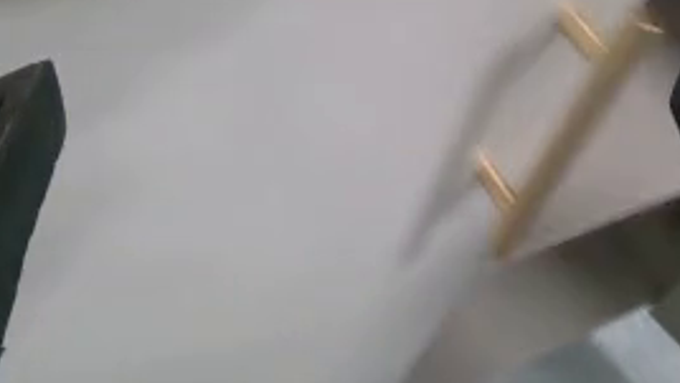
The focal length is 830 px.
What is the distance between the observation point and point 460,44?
0.920ft

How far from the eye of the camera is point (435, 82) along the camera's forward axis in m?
0.294

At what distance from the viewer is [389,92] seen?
28.7 centimetres

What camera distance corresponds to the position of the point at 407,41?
0.266 m

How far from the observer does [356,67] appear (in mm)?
267
